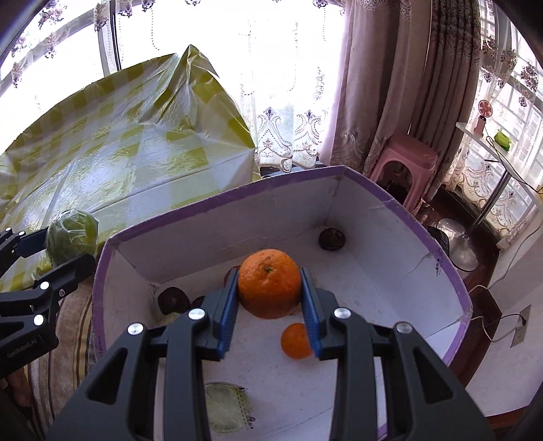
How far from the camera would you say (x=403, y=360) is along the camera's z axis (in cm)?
4.6

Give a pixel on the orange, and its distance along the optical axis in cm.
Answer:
(268,283), 9.7 cm

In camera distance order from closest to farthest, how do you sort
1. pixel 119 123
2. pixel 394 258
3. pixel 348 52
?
pixel 394 258, pixel 119 123, pixel 348 52

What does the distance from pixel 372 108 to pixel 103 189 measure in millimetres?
999

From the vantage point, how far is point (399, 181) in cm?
124.7

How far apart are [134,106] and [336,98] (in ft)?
2.800

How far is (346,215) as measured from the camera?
0.938ft

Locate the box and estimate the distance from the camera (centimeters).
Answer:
(390, 267), 23.5 centimeters

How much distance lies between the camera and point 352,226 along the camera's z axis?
0.282m

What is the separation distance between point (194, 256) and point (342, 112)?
3.114ft

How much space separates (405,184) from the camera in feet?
4.011

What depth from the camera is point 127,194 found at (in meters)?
0.220

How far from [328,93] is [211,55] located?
0.570 metres

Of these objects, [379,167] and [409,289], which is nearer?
[409,289]

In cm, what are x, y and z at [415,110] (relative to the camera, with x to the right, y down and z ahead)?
(91.5, -71.6, 94.1)

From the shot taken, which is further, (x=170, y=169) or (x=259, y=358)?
(x=170, y=169)

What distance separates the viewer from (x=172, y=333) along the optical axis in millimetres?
61

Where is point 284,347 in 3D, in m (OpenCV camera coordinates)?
(0.014, 0.132, 0.193)

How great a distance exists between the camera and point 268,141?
1.042 metres
